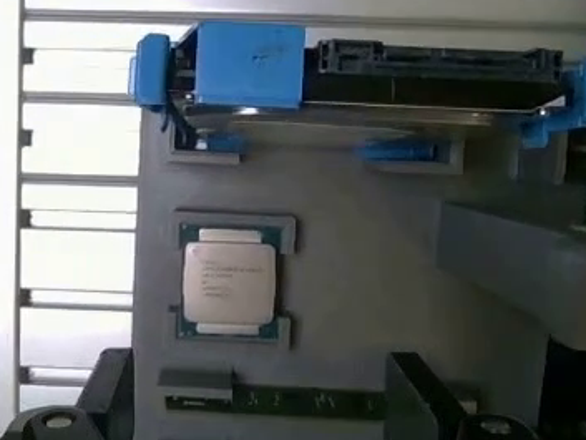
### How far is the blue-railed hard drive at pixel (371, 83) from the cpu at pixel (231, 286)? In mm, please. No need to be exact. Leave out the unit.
159

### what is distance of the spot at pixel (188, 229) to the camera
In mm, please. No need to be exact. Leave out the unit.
302

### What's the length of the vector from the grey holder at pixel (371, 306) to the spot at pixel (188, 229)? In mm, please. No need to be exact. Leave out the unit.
95

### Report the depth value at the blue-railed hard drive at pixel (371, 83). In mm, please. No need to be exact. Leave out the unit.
165

